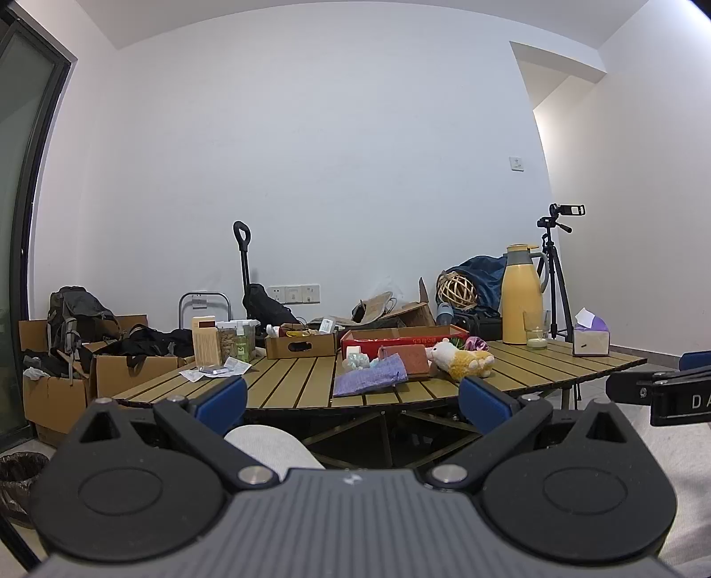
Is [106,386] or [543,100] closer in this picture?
[106,386]

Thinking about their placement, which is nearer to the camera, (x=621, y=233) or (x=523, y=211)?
(x=523, y=211)

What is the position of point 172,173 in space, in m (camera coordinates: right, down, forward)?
(-1.013, -0.688, 1.560)

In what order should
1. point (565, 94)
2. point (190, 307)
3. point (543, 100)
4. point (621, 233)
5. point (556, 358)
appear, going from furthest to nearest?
point (543, 100) > point (565, 94) > point (621, 233) > point (190, 307) > point (556, 358)

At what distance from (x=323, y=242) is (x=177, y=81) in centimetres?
147.9

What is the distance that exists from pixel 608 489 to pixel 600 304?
2.97 m

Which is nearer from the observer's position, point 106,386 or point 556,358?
point 556,358

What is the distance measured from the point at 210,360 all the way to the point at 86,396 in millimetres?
707

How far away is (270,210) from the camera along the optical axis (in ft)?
5.22

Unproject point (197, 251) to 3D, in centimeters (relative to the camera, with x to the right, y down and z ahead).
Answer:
(-81.0, -23.5, 157.1)

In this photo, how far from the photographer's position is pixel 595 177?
213.9cm

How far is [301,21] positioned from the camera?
1598 millimetres

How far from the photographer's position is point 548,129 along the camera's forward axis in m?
2.69

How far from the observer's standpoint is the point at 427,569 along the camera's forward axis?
0.04 metres

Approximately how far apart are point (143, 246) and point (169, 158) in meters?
0.52

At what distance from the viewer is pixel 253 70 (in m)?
1.58

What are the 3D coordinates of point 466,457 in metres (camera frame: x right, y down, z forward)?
(0.025, 0.036, 0.065)

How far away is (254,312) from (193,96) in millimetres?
1404

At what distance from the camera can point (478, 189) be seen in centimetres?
162.9

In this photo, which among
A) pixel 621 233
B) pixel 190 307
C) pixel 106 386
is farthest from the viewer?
pixel 621 233

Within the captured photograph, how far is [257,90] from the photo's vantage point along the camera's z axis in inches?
62.41

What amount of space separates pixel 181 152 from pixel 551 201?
215.0cm

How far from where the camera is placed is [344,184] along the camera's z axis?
1.61 meters
